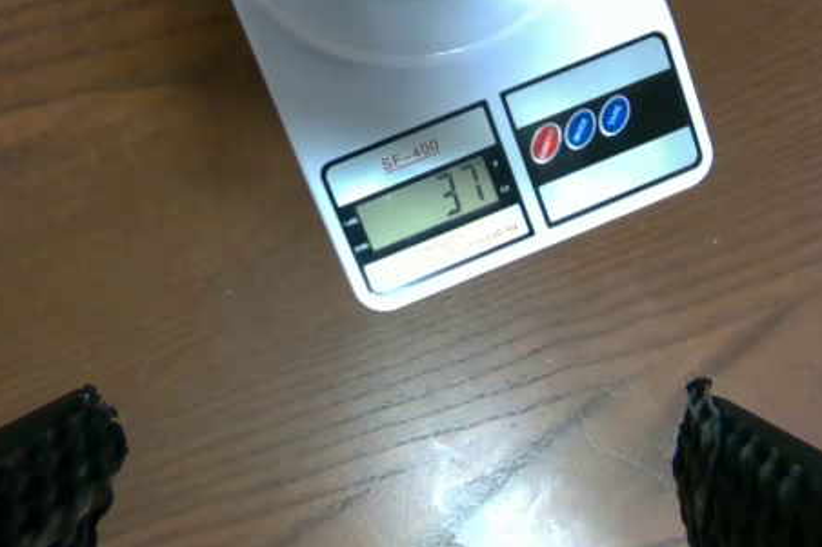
Moving straight along its axis, the tool tip reaches the level of the scale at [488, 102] after 148 mm.
You point straight at the scale after moving 33 mm to the right and 15 mm up.
